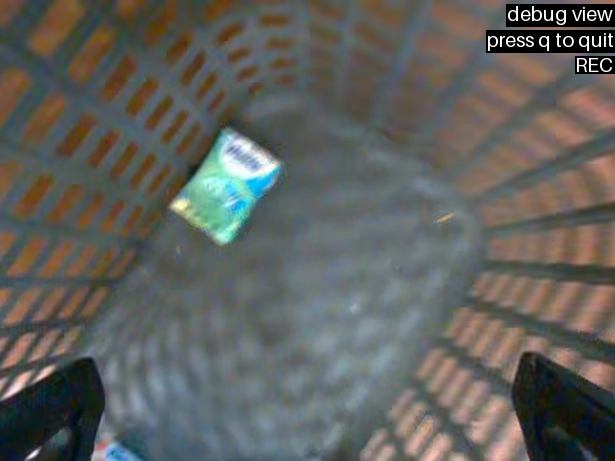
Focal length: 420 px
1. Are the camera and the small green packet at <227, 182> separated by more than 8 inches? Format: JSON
{"value": true}
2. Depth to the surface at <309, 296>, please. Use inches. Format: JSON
{"value_in": 13.0}
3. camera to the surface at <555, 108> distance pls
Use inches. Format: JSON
{"value_in": 7.2}
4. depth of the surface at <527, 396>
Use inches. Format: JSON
{"value_in": 3.5}
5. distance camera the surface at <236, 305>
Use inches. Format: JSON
{"value_in": 13.1}
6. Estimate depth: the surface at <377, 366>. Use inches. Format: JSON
{"value_in": 12.7}
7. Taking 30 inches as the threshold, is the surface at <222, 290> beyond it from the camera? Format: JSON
{"value": false}
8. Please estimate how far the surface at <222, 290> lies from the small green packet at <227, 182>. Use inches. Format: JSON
{"value_in": 3.5}
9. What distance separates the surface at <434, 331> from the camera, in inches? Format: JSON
{"value_in": 12.3}
